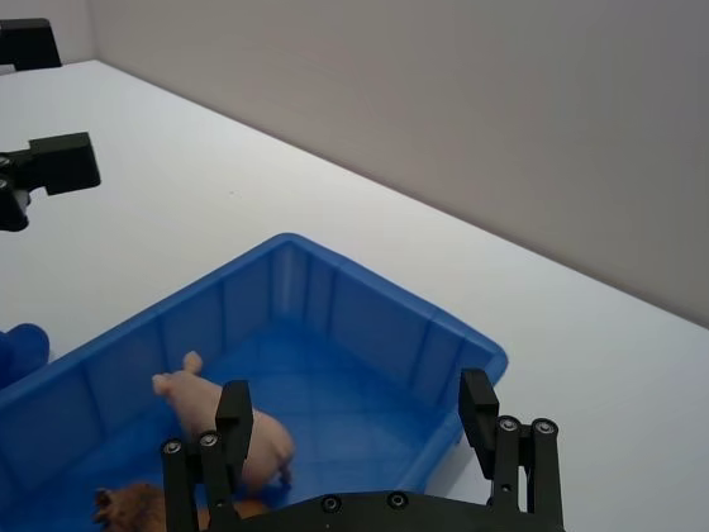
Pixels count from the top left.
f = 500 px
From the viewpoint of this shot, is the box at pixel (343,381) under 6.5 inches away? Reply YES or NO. NO.
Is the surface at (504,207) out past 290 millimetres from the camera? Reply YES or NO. YES.
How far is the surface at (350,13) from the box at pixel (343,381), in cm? Close to 39.7 centimetres.
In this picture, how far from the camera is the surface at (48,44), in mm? Roughly 203 millimetres.
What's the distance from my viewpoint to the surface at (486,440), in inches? 5.9 inches, roughly.
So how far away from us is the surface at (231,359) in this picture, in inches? Around 13.7 inches.
